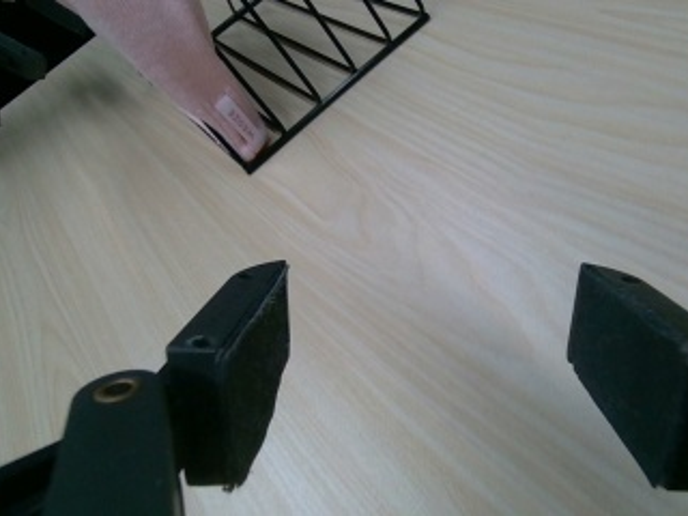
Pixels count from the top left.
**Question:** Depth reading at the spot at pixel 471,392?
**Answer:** 17.3 cm.

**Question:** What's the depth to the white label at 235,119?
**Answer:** 27.8 cm.

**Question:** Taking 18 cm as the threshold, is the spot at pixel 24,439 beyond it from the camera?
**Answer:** Yes.

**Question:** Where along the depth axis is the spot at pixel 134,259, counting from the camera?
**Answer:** 29.9 cm.

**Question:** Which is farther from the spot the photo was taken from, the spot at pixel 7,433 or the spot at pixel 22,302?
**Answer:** The spot at pixel 22,302.

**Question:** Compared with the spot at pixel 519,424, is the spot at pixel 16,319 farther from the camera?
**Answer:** Yes.

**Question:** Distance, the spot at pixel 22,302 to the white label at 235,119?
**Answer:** 18.8 cm.

